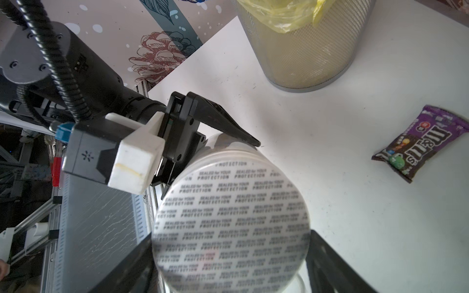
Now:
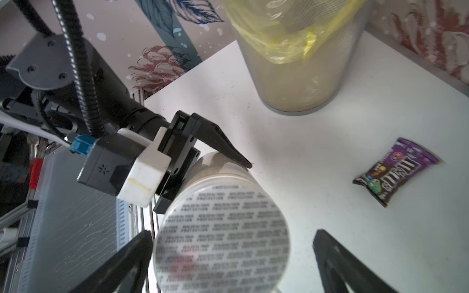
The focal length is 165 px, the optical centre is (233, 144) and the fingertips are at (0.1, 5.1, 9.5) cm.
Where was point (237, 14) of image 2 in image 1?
out of view
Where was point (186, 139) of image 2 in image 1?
[185, 122]
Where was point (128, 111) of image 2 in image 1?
[125, 101]
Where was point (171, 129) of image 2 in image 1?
[168, 112]
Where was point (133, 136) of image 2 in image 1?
[122, 120]
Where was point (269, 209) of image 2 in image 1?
[285, 189]
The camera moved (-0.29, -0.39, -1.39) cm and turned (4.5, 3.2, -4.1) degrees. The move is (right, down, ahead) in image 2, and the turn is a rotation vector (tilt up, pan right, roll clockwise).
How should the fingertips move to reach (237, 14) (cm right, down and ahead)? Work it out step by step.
In image 1: out of view, so can't triangulate
Depth by eye: about 22.0 cm
Right of the camera: about 0.5 cm
Down from the camera: about -16.2 cm
Offset = (right, down, depth) - fingertips = (0.5, -16.2, 22.0) - (0.1, 5.1, 9.5) = (0.4, -21.3, 12.5) cm
Between the fingers? no
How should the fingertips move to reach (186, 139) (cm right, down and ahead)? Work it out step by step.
In image 1: (185, 122)
Lens distortion: small
Corrected for the turn = (185, 122) rotated by (-4.5, -3.2, 4.1) degrees = (177, 131)
Disparity in x = 177 - 186 = -9 px, too small to triangulate
Depth by eye: about 18.4 cm
Right of the camera = (x - centre x) * depth / focal length = (186 - 233) * 18.4 / 165 = -5.2 cm
Down from the camera = (y - centre y) * depth / focal length = (139 - 144) * 18.4 / 165 = -0.6 cm
Offset = (right, down, depth) - fingertips = (-5.2, -0.6, 18.4) - (0.1, 5.1, 9.5) = (-5.3, -5.7, 8.9) cm
Between the fingers? no
